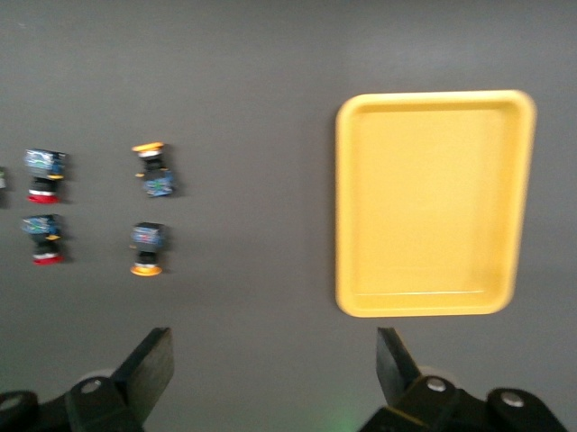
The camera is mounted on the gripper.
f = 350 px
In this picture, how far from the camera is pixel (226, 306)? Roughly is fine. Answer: Pixel (226, 306) has a depth from the camera of 58cm.
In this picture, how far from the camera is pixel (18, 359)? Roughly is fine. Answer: Pixel (18, 359) has a depth from the camera of 61cm.
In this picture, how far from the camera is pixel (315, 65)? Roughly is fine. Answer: Pixel (315, 65) has a depth from the camera of 48cm.
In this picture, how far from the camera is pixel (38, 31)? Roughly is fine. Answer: Pixel (38, 31) has a depth from the camera of 48cm.
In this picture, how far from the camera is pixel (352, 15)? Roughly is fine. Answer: Pixel (352, 15) has a depth from the camera of 47cm.
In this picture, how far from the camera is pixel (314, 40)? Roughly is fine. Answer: Pixel (314, 40) has a depth from the camera of 48cm.
